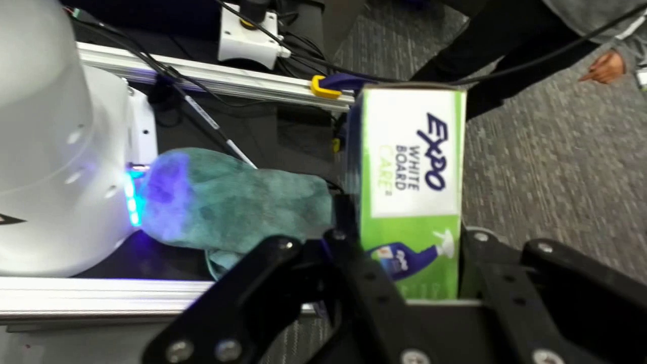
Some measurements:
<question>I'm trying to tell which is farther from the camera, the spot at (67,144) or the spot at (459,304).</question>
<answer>spot at (67,144)</answer>
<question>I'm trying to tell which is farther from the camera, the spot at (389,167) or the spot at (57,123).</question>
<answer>spot at (57,123)</answer>
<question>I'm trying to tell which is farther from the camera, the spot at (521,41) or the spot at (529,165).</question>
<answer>spot at (529,165)</answer>
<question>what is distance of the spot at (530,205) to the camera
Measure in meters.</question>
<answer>2.008</answer>
